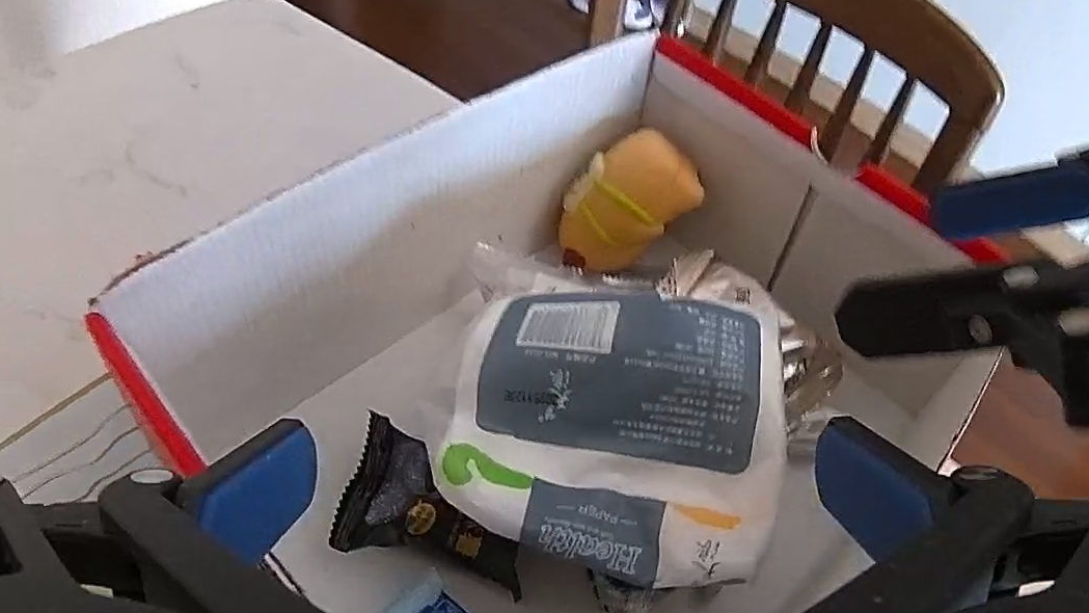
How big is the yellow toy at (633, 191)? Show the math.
Real size ≈ 7.3 cm
Endpoints: (564, 254), (679, 151)
Size in pixels = √((679 − 564)² + (254 − 151)²) = 154 px
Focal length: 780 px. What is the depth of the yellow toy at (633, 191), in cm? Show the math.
Distance = focal length × real size ÷ size in pixels = 780 × 7.3 ÷ 154 = 37.0 cm
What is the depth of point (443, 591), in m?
0.250
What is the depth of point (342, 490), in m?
0.267
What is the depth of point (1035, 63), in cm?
153.6
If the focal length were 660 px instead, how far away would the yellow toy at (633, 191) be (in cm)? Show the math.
Distance = focal length × real size ÷ size in pixels = 660 × 7.3 ÷ 154 = 31.3 cm
